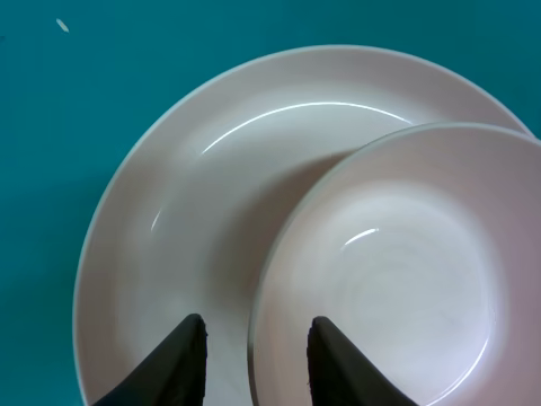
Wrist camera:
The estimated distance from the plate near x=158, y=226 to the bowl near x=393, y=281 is 0.094m.
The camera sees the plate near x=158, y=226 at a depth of 0.136m.
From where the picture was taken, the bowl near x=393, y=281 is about 0.146m away.
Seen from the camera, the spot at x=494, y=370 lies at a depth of 0.143m.
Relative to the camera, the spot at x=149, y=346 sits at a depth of 0.136m.
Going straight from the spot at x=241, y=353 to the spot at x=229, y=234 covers 0.047m.
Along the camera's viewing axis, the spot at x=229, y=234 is 0.142m out.
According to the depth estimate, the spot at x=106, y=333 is 0.128m from the camera.
